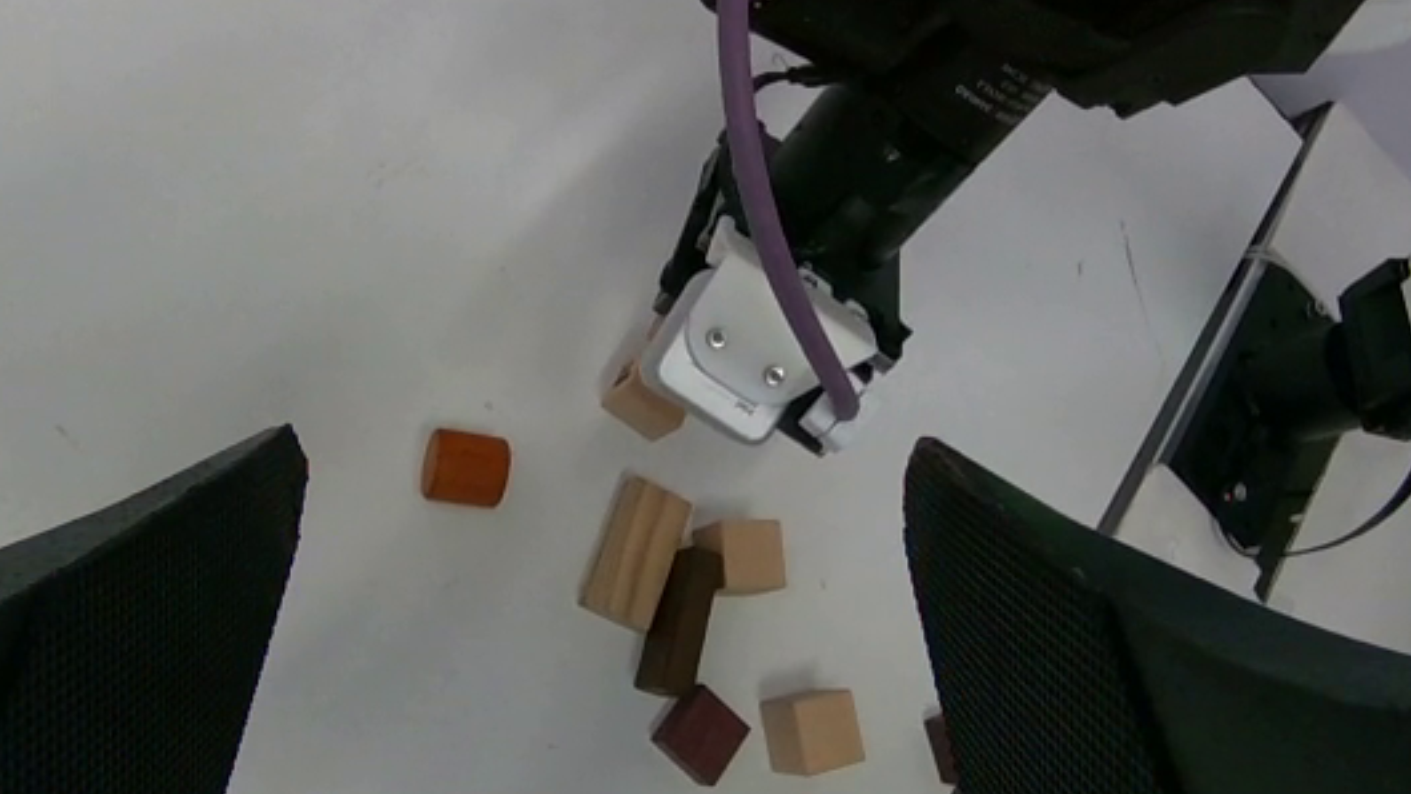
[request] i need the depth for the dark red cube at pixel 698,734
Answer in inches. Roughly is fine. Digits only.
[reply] 17
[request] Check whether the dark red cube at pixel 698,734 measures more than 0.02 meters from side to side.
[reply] yes
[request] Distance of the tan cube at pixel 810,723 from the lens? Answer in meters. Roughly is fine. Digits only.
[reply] 0.44
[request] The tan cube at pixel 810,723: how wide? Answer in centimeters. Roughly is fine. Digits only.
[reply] 4
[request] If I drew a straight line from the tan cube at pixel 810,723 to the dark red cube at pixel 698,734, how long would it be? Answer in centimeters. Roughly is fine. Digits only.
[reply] 5
